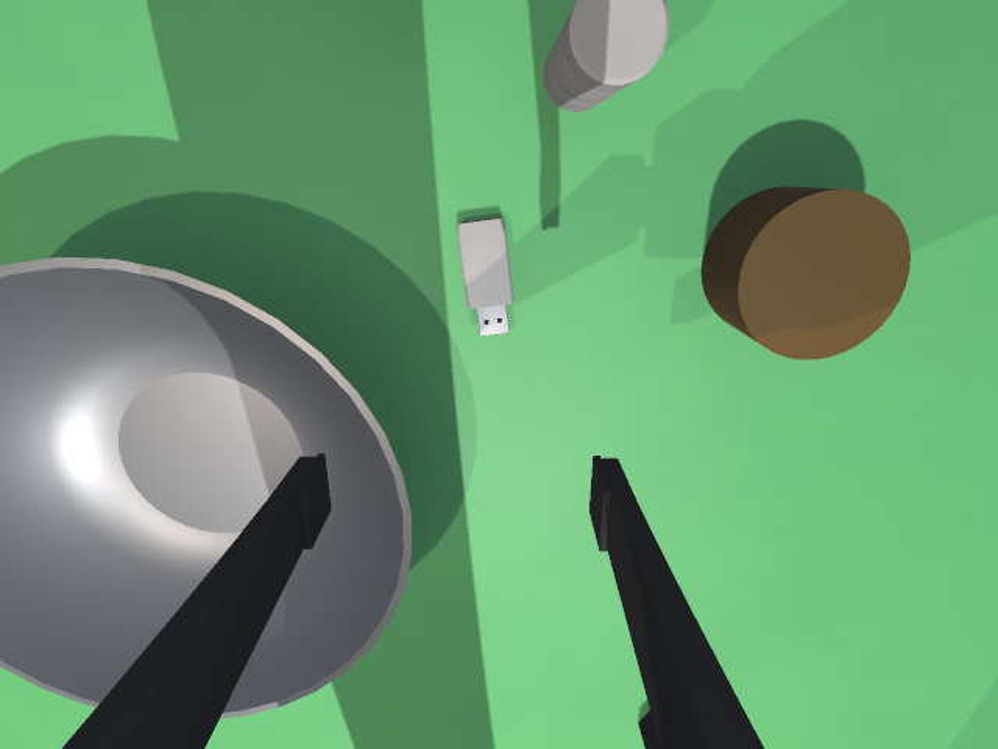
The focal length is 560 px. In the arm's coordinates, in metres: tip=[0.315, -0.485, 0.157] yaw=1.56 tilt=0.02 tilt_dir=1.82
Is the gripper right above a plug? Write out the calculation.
Plug: pixel (487, 273)
Spot straight below the gripper: (471, 360)
Offset right in the image ≈ 0.008 m
Offset up in the image ≈ 0.037 m
Image right, in the arm's axes = (cos(yaw), sin(yaw)) = (cos(1.56), sin(1.56)) = (0.011, 1.000)
Image up, in the arm's axes = (-sin(yaw), cos(yaw)) = (-1.000, 0.011)
Move = offset right × image right + offset up × image up = 0.008 × (0.011, 1.000) + 0.037 × (-1.000, 0.011) = (-0.037, 0.008) m
New position = tip + move = (0.315, -0.485) + (-0.037, 0.008) = (0.278, -0.477) m
Length of the move = √((-0.037)² + 0.008²) = 0.038 m
Lined up (within 0.02 m)? 0.038 ≥ 0.02, so no
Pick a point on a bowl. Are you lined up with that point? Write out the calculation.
Bowl: pixel (173, 476)
Spot straight below the gripper: (471, 360)
Offset right in the image ≈ -0.132 m
Offset up in the image ≈ -0.052 m
Image right, in the arm's axes = (cos(yaw), sin(yaw)) = (cos(1.56), sin(1.56)) = (0.011, 1.000)
Image up, in the arm's axes = (-sin(yaw), cos(yaw)) = (-1.000, 0.011)
Move = offset right × image right + offset up × image up = -0.132 × (0.011, 1.000) + (-0.052) × (-1.000, 0.011) = (0.051, -0.133) m
New position = tip + move = (0.315, -0.485) + (0.051, -0.133) = (0.366, -0.618) m
Length of the move = √(0.051² + (-0.133)²) = 0.142 m
Lined up (within 0.02 m)? 0.142 ≥ 0.02, so no
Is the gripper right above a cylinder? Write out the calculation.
Cylinder: pixel (604, 50)
Spot straight below the gripper: (471, 360)
Offset right in the image ≈ 0.036 m
Offset up in the image ≈ 0.102 m
Image right, in the arm's axes = (cos(yaw), sin(yaw)) = (cos(1.56), sin(1.56)) = (0.011, 1.000)
Image up, in the arm's axes = (-sin(yaw), cos(yaw)) = (-1.000, 0.011)
Move = offset right × image right + offset up × image up = 0.036 × (0.011, 1.000) + 0.102 × (-1.000, 0.011) = (-0.102, 0.037) m
New position = tip + move = (0.315, -0.485) + (-0.102, 0.037) = (0.213, -0.448) m
Length of the move = √((-0.102)² + 0.037²) = 0.109 m
Lined up (within 0.02 m)? 0.109 ≥ 0.02, so no
